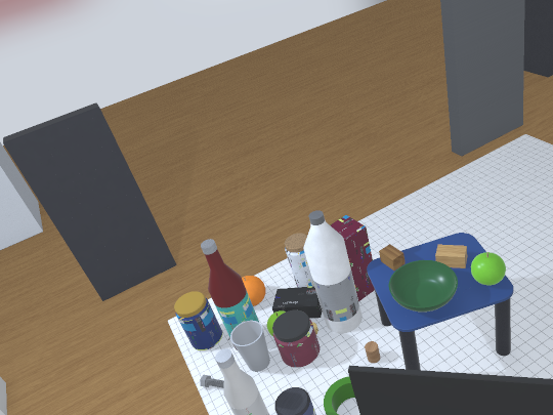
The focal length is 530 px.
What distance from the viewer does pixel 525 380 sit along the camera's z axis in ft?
1.802

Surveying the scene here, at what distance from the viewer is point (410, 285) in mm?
1020

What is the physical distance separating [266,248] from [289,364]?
1.592m

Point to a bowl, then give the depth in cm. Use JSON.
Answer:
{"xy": [423, 285], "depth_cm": 101.3}

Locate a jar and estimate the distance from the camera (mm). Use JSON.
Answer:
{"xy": [296, 338], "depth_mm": 1108}

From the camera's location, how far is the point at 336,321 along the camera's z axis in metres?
1.185

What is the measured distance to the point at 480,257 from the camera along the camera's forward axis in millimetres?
959

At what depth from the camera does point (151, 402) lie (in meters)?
2.119

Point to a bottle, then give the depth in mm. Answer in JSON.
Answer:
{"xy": [332, 276], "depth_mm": 1107}

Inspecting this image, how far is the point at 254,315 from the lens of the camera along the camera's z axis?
3.980 feet

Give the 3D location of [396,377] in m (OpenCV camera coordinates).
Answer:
(0.141, 0.201, 0.607)

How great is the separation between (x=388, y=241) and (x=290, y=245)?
1.006 ft

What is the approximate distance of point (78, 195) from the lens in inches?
96.75

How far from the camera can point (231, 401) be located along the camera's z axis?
3.164 ft

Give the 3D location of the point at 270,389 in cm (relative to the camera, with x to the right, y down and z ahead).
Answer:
(-1.1, 39.3, 113.2)
